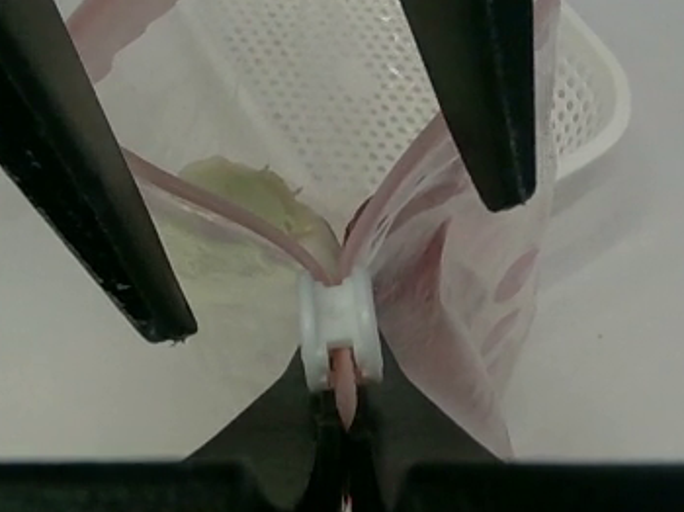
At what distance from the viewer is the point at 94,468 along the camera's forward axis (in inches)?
1.36

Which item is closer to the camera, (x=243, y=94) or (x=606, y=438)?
(x=606, y=438)

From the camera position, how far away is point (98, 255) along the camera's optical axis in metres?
0.09

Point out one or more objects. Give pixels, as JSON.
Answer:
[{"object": "green leafy vegetable", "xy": [239, 192]}]

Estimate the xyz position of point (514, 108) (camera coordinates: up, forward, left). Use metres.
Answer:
(0.019, 0.098, -0.022)

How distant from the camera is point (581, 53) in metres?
0.50

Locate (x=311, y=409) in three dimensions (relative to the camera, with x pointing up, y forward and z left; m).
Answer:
(-0.019, 0.096, 0.004)

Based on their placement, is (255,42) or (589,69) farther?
(255,42)

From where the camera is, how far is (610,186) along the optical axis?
21.49 inches

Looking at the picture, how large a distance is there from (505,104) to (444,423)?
0.04 m

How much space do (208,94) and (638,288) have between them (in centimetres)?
32.5

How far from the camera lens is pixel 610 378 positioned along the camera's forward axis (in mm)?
467

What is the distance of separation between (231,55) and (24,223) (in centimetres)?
19.4

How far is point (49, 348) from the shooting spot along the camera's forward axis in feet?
1.43

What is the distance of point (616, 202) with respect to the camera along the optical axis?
0.54 meters

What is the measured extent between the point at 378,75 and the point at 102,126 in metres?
0.49

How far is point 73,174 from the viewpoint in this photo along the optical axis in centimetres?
8.7

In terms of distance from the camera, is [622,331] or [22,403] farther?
[622,331]
